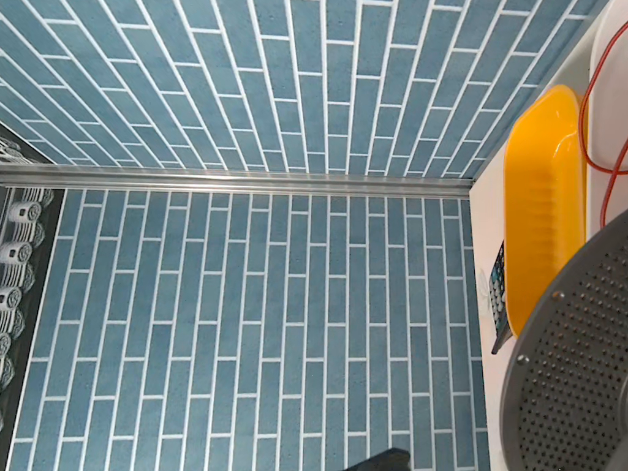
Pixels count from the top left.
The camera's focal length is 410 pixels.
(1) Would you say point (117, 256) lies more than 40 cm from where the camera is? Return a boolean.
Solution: true
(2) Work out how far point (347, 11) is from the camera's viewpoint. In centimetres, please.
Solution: about 48.9 cm
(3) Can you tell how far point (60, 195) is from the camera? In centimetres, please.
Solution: about 92.5 cm
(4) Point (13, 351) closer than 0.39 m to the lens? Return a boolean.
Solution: false
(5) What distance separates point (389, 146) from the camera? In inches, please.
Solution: about 30.1 in
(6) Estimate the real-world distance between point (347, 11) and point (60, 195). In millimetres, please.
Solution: about 712 mm
